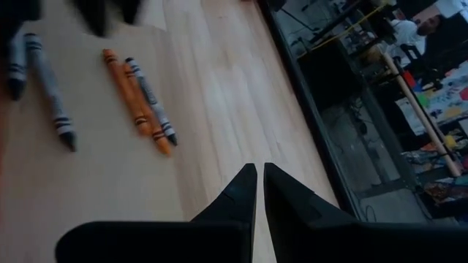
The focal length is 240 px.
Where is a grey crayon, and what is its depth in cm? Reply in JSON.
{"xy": [39, 62], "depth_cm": 16.1}
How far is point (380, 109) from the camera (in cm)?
222.6
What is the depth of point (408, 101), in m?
2.10
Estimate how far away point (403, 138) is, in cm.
216.6
